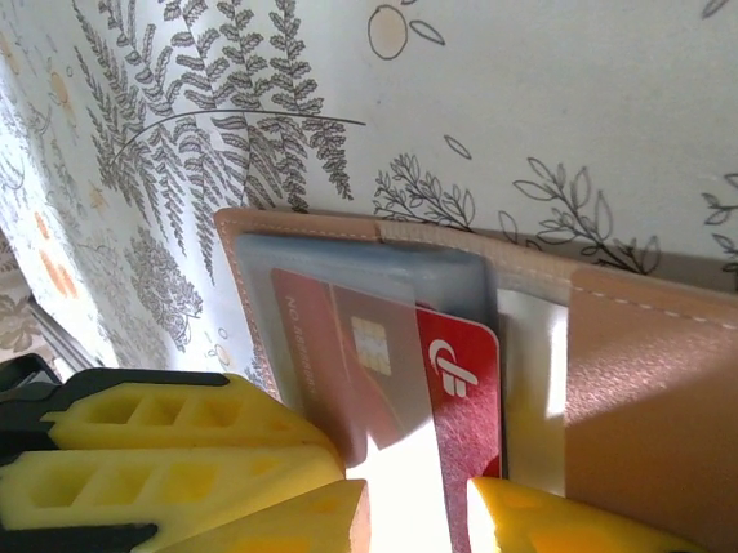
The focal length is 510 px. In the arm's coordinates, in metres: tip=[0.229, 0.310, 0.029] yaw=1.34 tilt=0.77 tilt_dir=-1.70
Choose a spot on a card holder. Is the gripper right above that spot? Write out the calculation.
Card holder: pixel (694, 393)
Spot straight below the gripper: (450, 476)
Offset right in the picture ≈ 0.035 m
Offset up in the picture ≈ 0.037 m
Picture right, in the arm's axes = (cos(yaw), sin(yaw)) = (cos(1.34), sin(1.34)) = (0.229, 0.973)
Picture up, in the arm's axes = (-sin(yaw), cos(yaw)) = (-0.973, 0.229)
Move = offset right · picture right + offset up · picture up = 0.035 · (0.229, 0.973) + 0.037 · (-0.973, 0.229) = (-0.028, 0.043) m
Target = tip + move = (0.229, 0.310) + (-0.028, 0.043) = (0.201, 0.353) m
Length of the move = √((-0.028)² + 0.043²) = 0.051 m
Lined up (within 0.02 m)? 0.051 ≥ 0.02, so no
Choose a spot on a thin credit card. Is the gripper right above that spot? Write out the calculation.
Thin credit card: pixel (396, 379)
Spot straight below the gripper: (450, 476)
Offset right in the picture ≈ -0.012 m
Offset up in the picture ≈ 0.018 m
Picture right, in the arm's axes = (cos(yaw), sin(yaw)) = (cos(1.34), sin(1.34)) = (0.229, 0.973)
Picture up, in the arm's axes = (-sin(yaw), cos(yaw)) = (-0.973, 0.229)
Move = offset right · picture right + offset up · picture up = -0.012 · (0.229, 0.973) + 0.018 · (-0.973, 0.229) = (-0.020, -0.008) m
Target = tip + move = (0.229, 0.310) + (-0.020, -0.008) = (0.209, 0.302) m
Length of the move = √((-0.020)² + (-0.008)²) = 0.022 m
Lined up (within 0.02 m)? 0.022 ≥ 0.02, so no
